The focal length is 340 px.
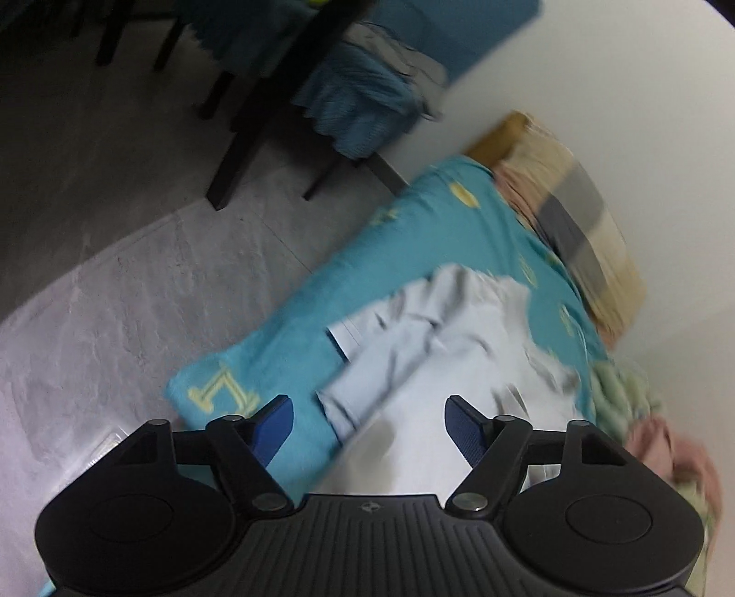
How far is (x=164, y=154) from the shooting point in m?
0.656

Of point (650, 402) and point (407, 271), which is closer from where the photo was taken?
point (407, 271)

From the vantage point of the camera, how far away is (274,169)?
87.9 cm

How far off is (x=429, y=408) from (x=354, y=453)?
7.4 centimetres

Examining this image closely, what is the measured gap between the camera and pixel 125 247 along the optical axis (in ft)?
1.743

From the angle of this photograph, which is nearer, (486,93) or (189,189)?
(189,189)

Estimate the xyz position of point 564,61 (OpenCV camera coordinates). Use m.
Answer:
(0.606, -0.815, 0.715)

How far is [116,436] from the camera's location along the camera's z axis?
0.414m

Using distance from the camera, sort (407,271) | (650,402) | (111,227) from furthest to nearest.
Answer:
(650,402), (111,227), (407,271)

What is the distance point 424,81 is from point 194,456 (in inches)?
37.48

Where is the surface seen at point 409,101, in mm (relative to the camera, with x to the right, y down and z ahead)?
(85, -491, 654)

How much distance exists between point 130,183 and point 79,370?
16.54 inches

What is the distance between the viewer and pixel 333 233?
93.3 centimetres

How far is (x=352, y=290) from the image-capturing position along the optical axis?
1.026ft

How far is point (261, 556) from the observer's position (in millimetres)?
44

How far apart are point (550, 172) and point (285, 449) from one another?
0.925 metres

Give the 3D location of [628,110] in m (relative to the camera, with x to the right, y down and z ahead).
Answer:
(0.820, -0.673, 0.703)

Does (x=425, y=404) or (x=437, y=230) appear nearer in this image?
(x=425, y=404)

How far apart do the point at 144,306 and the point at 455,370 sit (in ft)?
1.792

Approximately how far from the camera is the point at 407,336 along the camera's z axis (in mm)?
270

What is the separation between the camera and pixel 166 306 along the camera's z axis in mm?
557

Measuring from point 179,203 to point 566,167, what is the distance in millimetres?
997

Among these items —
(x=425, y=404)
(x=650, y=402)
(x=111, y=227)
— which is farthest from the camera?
(x=650, y=402)
